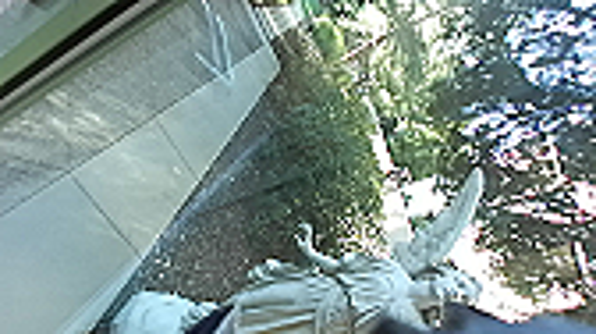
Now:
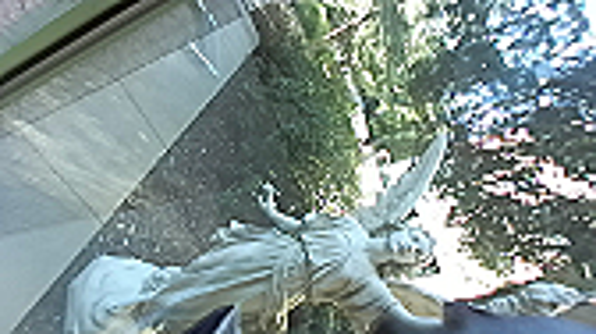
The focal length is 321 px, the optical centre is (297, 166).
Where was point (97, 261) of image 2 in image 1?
[137, 296]
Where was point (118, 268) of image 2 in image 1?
[157, 304]
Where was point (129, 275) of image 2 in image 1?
[168, 311]
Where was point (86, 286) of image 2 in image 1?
[129, 322]
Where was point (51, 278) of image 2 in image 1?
[92, 312]
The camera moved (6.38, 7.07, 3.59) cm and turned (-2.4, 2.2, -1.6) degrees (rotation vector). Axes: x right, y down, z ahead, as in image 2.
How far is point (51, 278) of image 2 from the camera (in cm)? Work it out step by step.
In image 1: (92, 312)
Lens distortion: small
With the camera's turn undone = (92, 312) rotated by (2.4, -2.2, 1.6) degrees = (74, 294)
Disparity in x = 74 - 51 = 23 px
Pixels from centre = 74 - 297 = -223 px
Depth = (focal length * move right - pixels from centre * move ahead) / disparity = (321 * 6.38 - (-223) * 3.59) / 23 = (2047.98 - (-800.57)) / 23 = 2848.55 / 23 = 123.9 cm
